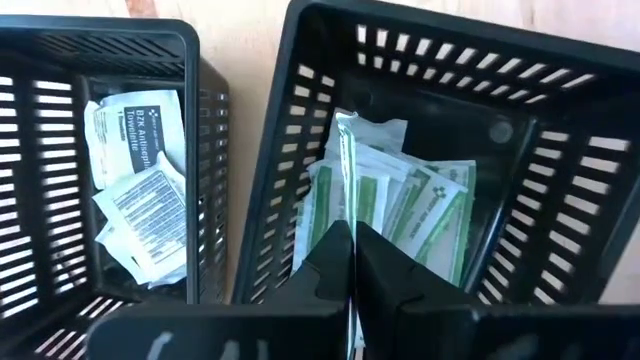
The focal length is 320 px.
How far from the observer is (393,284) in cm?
6.6

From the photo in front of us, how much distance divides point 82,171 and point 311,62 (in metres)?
0.150

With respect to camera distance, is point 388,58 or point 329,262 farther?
point 388,58

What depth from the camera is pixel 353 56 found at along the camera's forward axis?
0.428ft

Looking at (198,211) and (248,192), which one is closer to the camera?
(198,211)

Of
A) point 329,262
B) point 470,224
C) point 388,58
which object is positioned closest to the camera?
point 329,262

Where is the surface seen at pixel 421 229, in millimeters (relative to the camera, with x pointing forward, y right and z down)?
(145, 44, 21)

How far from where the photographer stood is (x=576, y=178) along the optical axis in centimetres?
11.3

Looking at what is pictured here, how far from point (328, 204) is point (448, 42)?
0.261 feet

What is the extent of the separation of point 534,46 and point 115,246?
213 millimetres

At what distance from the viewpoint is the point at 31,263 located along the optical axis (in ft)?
0.540

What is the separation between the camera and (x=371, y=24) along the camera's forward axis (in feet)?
0.327

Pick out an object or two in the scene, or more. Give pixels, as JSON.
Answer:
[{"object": "narrow strip wrapper", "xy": [346, 204]}]

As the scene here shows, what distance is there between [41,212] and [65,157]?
0.031m

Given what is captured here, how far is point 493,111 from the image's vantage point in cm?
14.0

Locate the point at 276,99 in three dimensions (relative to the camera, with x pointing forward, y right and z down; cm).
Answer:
(10.4, -1.5, -2.7)

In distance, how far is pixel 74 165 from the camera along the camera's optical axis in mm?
177

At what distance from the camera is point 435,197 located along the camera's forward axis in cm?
14.1
